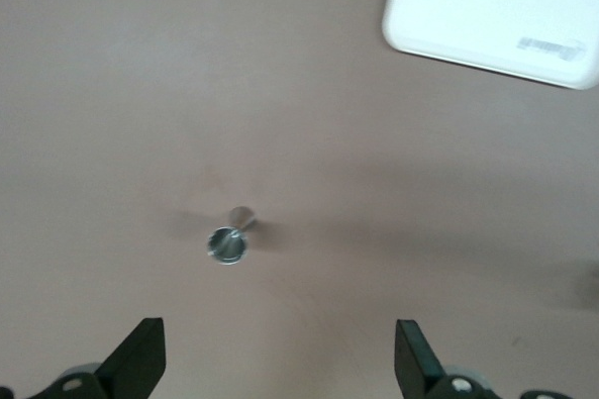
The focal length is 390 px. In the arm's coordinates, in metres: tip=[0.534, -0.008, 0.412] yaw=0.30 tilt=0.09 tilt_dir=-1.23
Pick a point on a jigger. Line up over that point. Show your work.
Jigger: pixel (228, 239)
Spot straight below the gripper: (296, 188)
Gap right in the picture ≈ -0.084 m
Gap up in the picture ≈ -0.047 m
Picture right, in the arm's axes = (cos(yaw), sin(yaw)) = (cos(0.30), sin(0.30)) = (0.955, 0.296)
Picture up, in the arm's axes = (-sin(yaw), cos(yaw)) = (-0.296, 0.955)
Move = gap right × picture right + gap up × picture up = -0.084 × (0.955, 0.296) + (-0.047) × (-0.296, 0.955) = (-0.066, -0.070) m
New position = tip + move = (0.534, -0.008) + (-0.066, -0.070) = (0.468, -0.078) m
Distance to move = √((-0.066)² + (-0.070)²) = 0.096 m
Already lined up (within 0.02 m)? 0.096 ≥ 0.02, so no
